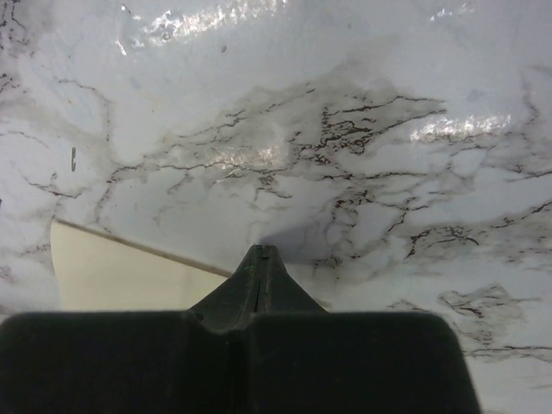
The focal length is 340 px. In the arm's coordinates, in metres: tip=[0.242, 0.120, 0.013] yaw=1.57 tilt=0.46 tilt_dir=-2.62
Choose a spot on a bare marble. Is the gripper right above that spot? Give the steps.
Bare marble: at (266, 216)
Going straight down, the gripper lands at: (266, 250)
Gap right in the image: about 0.001 m
Gap up in the image: about 0.018 m
Image right, in the arm's axes = (cos(yaw), sin(yaw)) = (cos(1.57), sin(1.57)) = (0.001, 1.000)
Image up, in the arm's axes = (-sin(yaw), cos(yaw)) = (-1.000, 0.001)
Move = gap right * image right + gap up * image up = 0.001 * (0.001, 1.000) + 0.018 * (-1.000, 0.001) = (-0.018, 0.001) m
Goal = tip + move = (0.242, 0.120) + (-0.018, 0.001) = (0.224, 0.121) m
Distance to move = sqrt((-0.018)^2 + 0.001^2) = 0.018 m
Lined up (within 0.02 m)? 0.018 < 0.02, so yes
